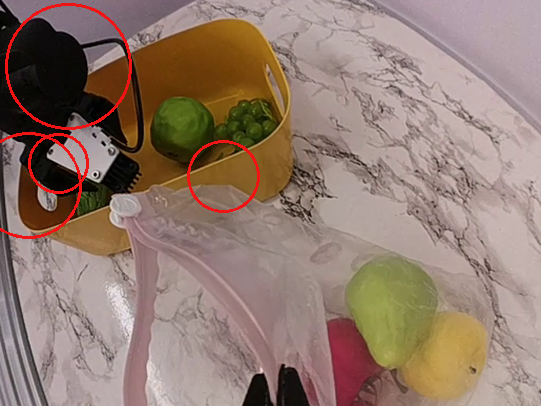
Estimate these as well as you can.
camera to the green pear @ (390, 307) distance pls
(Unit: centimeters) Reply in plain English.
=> The green pear @ (390, 307) sits about 23.0 centimeters away.
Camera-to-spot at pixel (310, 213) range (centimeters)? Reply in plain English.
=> Roughly 38.6 centimeters.
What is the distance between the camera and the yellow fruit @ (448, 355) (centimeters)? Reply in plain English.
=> About 23.0 centimeters.
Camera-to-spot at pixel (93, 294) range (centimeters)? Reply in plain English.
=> Roughly 39.1 centimeters.
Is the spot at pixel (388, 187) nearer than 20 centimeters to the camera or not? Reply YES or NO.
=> NO
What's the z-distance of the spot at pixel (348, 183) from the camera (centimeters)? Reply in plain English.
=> 39.4 centimeters or so.
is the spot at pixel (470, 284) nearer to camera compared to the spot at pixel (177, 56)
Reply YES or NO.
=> YES
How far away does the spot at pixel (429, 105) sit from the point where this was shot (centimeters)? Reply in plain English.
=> That's 42.0 centimeters.
